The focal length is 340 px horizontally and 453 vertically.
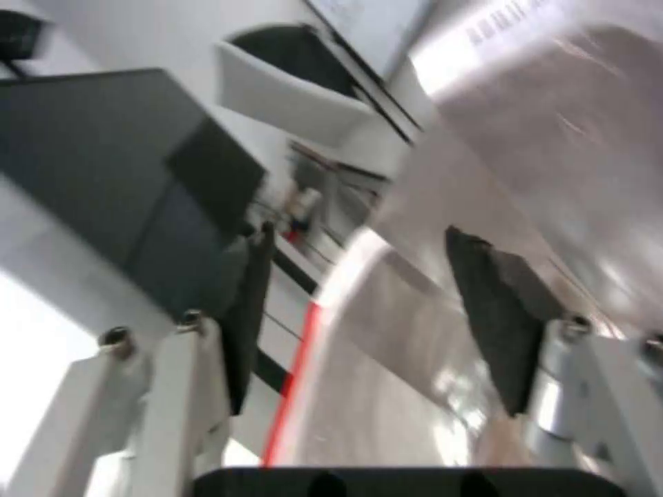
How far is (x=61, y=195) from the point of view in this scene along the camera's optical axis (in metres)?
0.670

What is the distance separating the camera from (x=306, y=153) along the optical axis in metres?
2.731

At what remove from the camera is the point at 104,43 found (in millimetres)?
2619

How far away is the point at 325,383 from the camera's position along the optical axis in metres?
0.312

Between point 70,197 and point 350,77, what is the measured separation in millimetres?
1293

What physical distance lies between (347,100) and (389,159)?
1.514 m

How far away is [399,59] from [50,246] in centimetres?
239.2

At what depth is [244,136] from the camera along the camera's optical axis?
2.788m

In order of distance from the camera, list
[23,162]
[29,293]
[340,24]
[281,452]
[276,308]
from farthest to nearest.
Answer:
1. [340,24]
2. [276,308]
3. [29,293]
4. [23,162]
5. [281,452]

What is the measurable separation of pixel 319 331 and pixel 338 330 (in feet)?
0.062

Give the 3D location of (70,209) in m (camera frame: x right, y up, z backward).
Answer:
(-0.524, 0.060, -0.667)

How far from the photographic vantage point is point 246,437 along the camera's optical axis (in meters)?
0.917

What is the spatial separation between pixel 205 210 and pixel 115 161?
253 mm

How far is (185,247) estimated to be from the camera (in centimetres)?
87.4

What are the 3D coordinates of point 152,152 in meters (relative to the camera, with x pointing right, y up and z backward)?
(-0.532, 0.214, -0.988)

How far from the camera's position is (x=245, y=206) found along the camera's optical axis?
4.018ft

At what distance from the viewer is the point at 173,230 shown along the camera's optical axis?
0.872 metres

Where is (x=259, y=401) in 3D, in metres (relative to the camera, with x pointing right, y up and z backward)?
(-0.223, -0.347, -1.018)

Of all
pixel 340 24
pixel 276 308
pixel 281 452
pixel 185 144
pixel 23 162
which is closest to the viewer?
pixel 281 452

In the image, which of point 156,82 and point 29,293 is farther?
point 156,82

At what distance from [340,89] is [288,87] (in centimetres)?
26.4

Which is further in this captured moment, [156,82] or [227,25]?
[227,25]

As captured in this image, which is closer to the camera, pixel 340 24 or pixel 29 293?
pixel 29 293
